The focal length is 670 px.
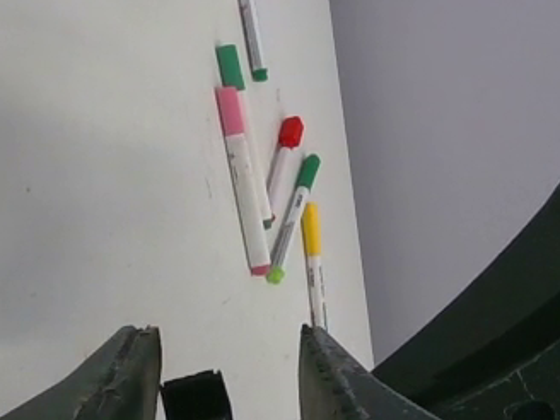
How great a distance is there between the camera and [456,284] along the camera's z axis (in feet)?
2.19

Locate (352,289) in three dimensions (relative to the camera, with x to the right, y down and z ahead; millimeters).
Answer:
(66, 73, 618)

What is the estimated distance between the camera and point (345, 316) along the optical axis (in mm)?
593

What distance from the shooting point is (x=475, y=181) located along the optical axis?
2.185 ft

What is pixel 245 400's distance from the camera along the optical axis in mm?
401

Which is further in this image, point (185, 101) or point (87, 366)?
point (185, 101)

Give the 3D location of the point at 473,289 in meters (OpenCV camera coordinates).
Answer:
(0.048, 0.020, 0.169)

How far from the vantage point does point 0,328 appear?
23.8 cm

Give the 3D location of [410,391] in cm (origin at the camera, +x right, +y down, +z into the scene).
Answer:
(3.1, 4.4, 16.1)

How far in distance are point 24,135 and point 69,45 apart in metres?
0.06

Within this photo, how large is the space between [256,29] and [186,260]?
0.646 feet

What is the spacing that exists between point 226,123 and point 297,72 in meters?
0.16

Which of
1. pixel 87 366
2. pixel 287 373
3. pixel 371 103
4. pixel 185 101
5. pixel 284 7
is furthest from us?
pixel 371 103

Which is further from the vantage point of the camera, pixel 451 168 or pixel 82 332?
pixel 451 168

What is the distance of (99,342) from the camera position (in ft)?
0.95

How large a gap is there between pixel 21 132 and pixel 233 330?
187 mm

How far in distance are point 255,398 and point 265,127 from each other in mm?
194

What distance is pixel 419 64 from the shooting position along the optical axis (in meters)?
0.69

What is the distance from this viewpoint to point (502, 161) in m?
0.66

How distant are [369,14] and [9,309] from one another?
0.56 metres

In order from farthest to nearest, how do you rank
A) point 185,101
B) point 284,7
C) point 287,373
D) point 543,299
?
point 284,7 > point 287,373 > point 185,101 > point 543,299

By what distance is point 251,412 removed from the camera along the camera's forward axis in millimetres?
405

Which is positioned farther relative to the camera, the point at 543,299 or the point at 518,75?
the point at 518,75
